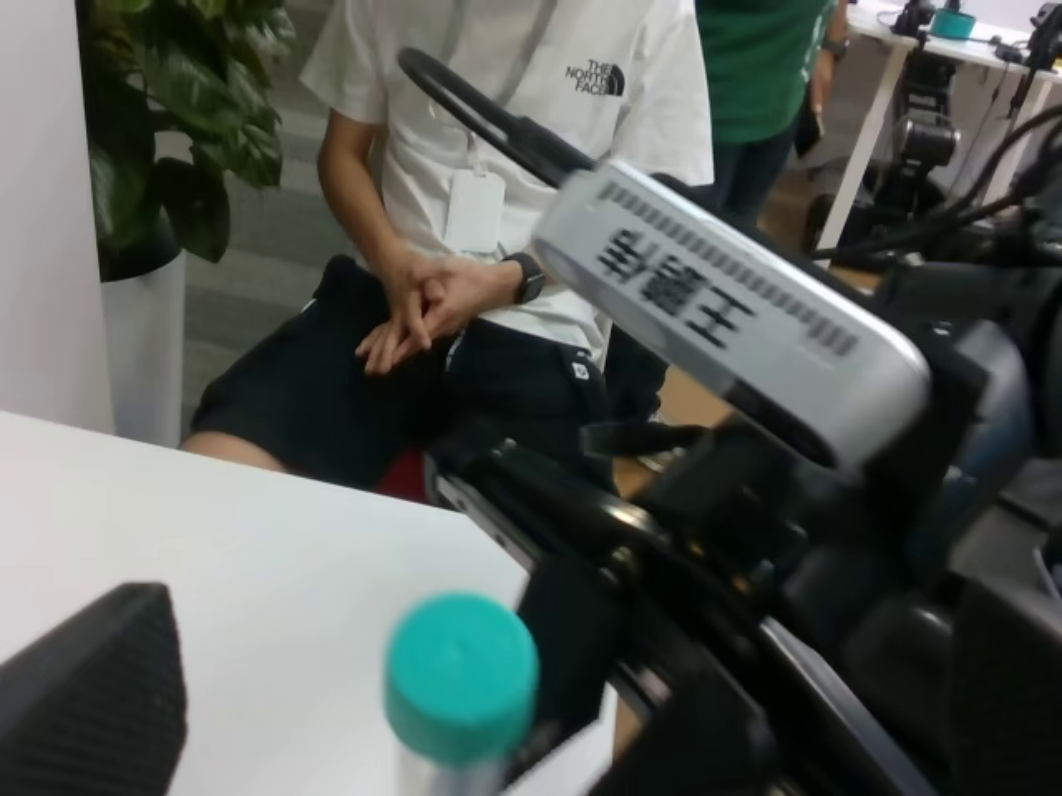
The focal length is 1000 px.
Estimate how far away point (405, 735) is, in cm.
13.5
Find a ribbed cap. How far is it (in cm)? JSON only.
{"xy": [462, 677], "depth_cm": 13.6}
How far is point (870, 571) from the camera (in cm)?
23.2
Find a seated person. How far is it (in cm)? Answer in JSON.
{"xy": [482, 198], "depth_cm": 108.5}
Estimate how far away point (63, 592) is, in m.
0.552
